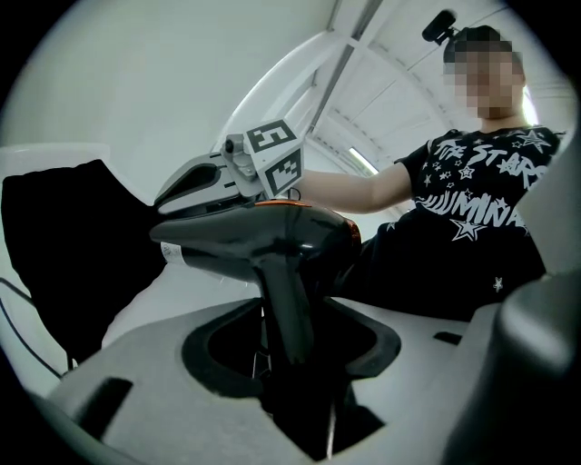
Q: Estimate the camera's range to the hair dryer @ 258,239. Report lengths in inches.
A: 4.3 inches or so.
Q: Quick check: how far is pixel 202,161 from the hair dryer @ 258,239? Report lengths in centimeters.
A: Best guess: 14.9 centimeters.
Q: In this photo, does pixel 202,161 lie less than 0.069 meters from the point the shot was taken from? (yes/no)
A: no
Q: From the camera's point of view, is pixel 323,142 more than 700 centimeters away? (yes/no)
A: no
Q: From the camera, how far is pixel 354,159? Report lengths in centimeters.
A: I'd say 279.1 centimeters.
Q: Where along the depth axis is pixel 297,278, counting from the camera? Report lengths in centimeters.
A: 10.2 centimeters.
